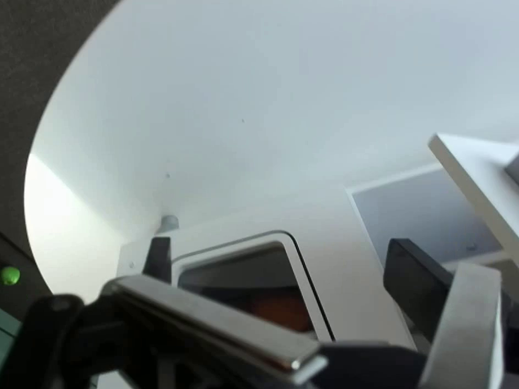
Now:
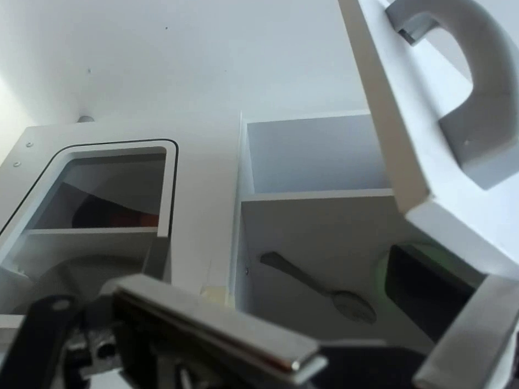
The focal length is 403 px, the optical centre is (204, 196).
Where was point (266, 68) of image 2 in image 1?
[348, 130]
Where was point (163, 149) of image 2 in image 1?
[278, 243]
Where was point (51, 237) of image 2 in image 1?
hidden
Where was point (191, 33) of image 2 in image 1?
[267, 117]
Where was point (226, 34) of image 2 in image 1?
[303, 110]
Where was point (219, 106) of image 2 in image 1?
[302, 176]
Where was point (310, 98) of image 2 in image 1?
[397, 146]
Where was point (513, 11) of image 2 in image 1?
out of view
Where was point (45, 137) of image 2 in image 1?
[146, 254]
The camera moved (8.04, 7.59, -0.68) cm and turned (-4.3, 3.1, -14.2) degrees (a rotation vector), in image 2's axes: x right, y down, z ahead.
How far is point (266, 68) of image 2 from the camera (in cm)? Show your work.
In image 1: (348, 130)
Lens distortion: small
Without the rotation = (348, 130) rotated by (4.3, -3.1, 14.2) degrees = (341, 135)
Disparity in x = 341 - 266 = 75 px
Pixels from centre = 341 - 204 = 137 px
Depth = (focal length × move right - pixels from centre × move ahead) / disparity = (403 × 8.04 - 137 × (-0.68)) / 75 = (3240.12 - (-93.16)) / 75 = 3333.28 / 75 = 44.4 cm
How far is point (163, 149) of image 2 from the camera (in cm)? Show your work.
In image 1: (278, 243)
Lens distortion: small
Without the rotation = (278, 243) rotated by (4.3, -3.1, 14.2) degrees = (246, 226)
Disparity in x = 246 - 163 = 83 px
Pixels from centre = 246 - 204 = 42 px
Depth = (focal length × move right - pixels from centre × move ahead) / disparity = (403 × 8.04 - 42 × (-0.68)) / 83 = (3240.12 - (-28.56)) / 83 = 3268.68 / 83 = 39.4 cm
